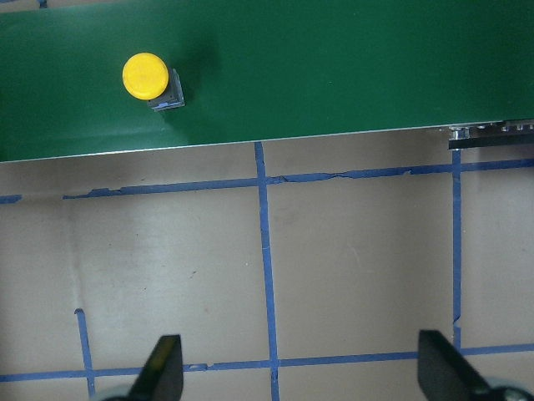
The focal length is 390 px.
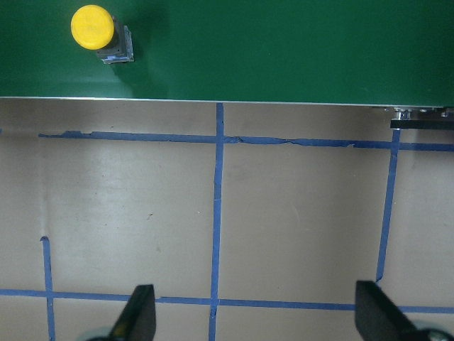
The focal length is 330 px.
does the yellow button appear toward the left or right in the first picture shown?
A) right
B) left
B
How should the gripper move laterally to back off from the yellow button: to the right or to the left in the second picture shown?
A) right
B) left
A
